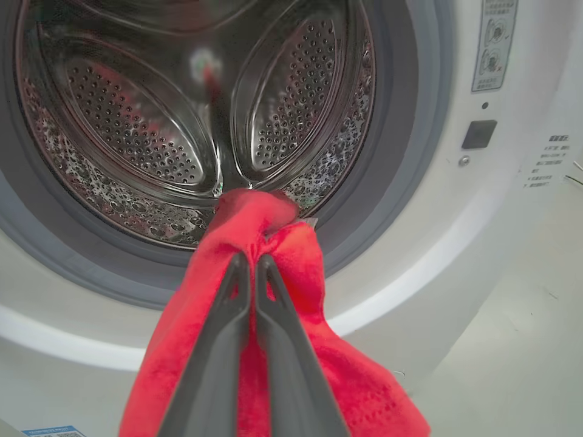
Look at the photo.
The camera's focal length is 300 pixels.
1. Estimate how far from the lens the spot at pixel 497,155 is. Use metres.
0.242 metres.
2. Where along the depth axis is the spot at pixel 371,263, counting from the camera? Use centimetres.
The spot at pixel 371,263 sits about 29.6 centimetres away.
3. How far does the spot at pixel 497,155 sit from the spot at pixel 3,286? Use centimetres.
Close to 40.0 centimetres.
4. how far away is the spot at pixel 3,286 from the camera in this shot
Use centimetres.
It's about 20.2 centimetres away.
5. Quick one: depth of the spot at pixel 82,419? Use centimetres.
Somewhere near 32.4 centimetres.
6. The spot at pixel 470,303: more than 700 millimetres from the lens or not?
no
